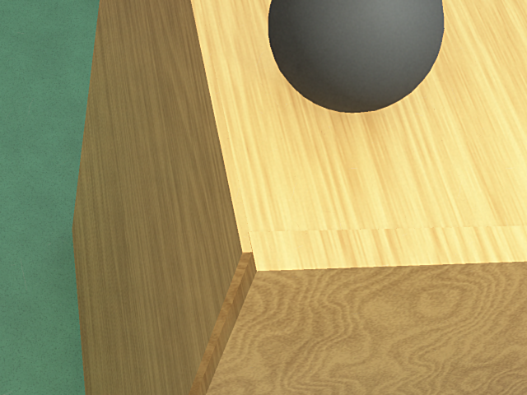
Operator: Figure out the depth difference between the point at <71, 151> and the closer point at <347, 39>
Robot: 25.5 in
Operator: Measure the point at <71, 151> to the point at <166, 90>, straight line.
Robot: 21.6 in
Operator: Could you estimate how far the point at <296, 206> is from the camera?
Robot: 13.2 in
